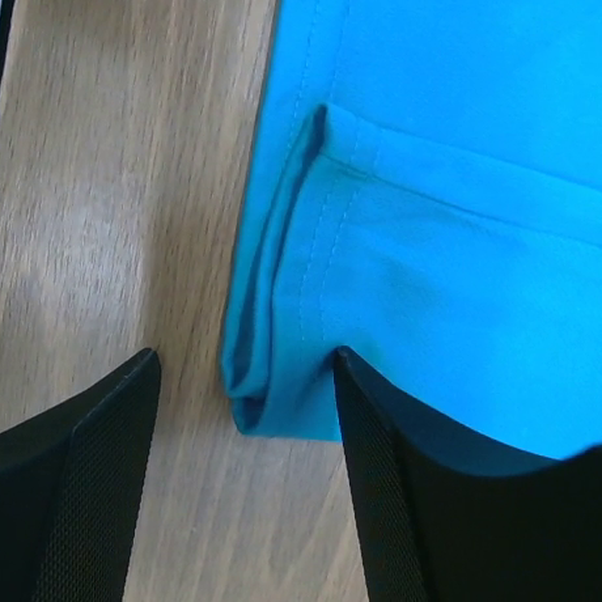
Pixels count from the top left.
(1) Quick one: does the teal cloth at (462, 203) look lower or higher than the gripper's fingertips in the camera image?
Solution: higher
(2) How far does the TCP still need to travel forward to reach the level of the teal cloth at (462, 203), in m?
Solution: 0.032 m
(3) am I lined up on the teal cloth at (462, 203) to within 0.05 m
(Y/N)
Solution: N
